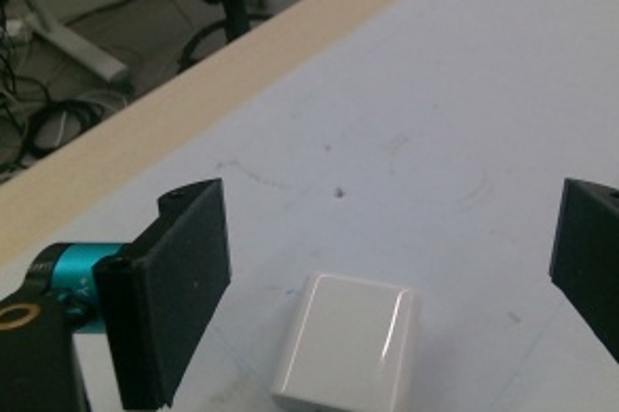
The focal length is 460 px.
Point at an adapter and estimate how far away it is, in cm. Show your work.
Location: (347, 364)
Edges: (289, 338), (411, 362)
Size in pixels = √((411 - 289)² + (362 - 338)²) = 124 px
Real size ≈ 4.4 cm
Depth = focal length × real size / size in pixels = 460 × 4.4 / 124 = 16.3 cm
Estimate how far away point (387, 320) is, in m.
0.168
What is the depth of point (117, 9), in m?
1.563
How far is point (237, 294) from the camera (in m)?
0.206
